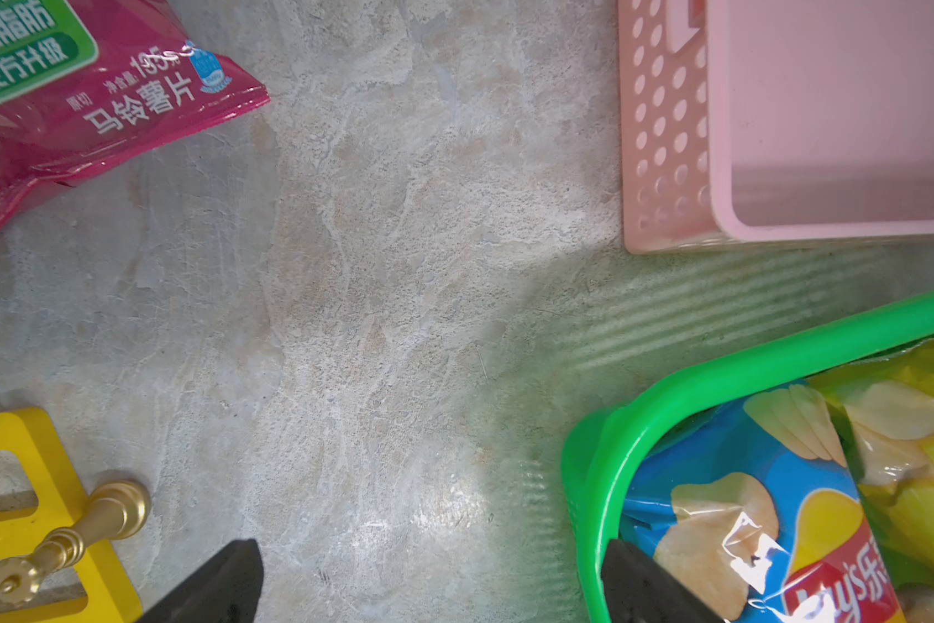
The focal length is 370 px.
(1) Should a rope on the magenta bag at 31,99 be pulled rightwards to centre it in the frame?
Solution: yes
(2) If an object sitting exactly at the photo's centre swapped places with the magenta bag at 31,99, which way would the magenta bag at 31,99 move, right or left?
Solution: right
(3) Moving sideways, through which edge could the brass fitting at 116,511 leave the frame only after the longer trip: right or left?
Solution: right
